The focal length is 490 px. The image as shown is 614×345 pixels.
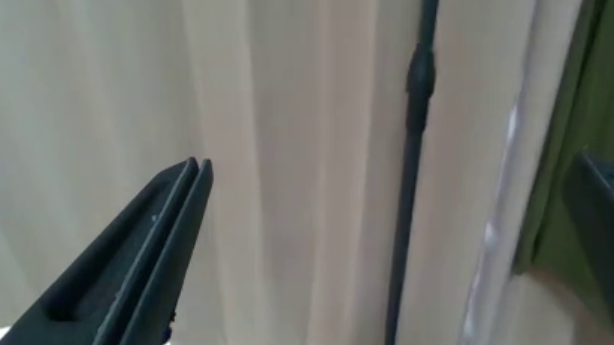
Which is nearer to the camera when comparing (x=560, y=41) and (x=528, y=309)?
(x=560, y=41)

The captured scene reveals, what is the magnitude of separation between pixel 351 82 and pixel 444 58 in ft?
0.47

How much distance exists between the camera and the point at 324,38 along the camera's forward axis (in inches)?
29.08

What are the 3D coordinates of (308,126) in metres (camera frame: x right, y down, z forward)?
(0.003, -0.076, 0.809)

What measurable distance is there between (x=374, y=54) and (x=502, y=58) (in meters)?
0.18

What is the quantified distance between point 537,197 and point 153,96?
63.8cm

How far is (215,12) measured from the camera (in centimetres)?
71.9

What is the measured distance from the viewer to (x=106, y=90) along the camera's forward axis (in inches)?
31.30

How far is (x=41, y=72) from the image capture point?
2.661 ft

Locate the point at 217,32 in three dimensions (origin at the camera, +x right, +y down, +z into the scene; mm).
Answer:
(-128, -203, 734)

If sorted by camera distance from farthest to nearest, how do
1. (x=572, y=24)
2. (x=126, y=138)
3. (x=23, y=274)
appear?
(x=23, y=274) → (x=126, y=138) → (x=572, y=24)

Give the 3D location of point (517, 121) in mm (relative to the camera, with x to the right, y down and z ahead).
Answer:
(316, -77, 720)

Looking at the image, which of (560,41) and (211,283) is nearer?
(560,41)

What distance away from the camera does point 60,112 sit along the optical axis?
84.4cm

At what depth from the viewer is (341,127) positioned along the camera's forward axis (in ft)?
2.60

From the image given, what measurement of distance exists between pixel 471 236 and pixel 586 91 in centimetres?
30.3

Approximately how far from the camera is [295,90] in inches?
30.46

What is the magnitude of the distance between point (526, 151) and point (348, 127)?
0.912 ft

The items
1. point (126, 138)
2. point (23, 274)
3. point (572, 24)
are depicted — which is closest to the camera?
point (572, 24)

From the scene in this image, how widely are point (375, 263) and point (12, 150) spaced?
26.55 inches

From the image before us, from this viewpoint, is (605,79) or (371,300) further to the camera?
(371,300)

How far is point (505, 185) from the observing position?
0.78 meters

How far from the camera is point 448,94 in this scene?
750 millimetres
